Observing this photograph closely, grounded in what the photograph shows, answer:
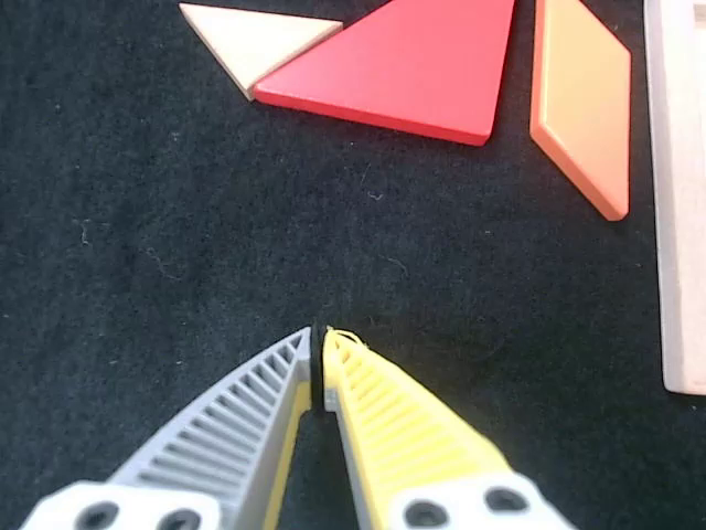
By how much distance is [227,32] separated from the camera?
0.499 feet

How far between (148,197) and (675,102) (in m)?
0.154

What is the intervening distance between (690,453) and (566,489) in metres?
0.036

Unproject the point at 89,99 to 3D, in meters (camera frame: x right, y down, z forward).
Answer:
(-0.076, -0.048, 0.153)

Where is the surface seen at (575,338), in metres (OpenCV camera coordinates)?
(0.066, 0.022, 0.141)

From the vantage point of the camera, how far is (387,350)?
0.142 meters

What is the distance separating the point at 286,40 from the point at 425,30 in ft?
0.138

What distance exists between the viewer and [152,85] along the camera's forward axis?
0.153 meters

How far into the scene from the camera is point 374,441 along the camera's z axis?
0.091 metres

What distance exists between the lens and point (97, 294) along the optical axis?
146mm

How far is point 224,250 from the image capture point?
0.147 metres

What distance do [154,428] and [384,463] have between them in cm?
8.3

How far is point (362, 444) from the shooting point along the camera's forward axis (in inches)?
3.56

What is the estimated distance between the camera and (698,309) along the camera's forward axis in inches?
5.28

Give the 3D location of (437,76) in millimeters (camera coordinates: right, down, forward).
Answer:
(28, -54, 149)

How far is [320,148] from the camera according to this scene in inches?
5.89

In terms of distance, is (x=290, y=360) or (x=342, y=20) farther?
(x=342, y=20)

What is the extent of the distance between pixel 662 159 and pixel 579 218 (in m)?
0.027

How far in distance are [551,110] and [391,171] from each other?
0.158 feet

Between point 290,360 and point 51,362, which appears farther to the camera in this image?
point 51,362
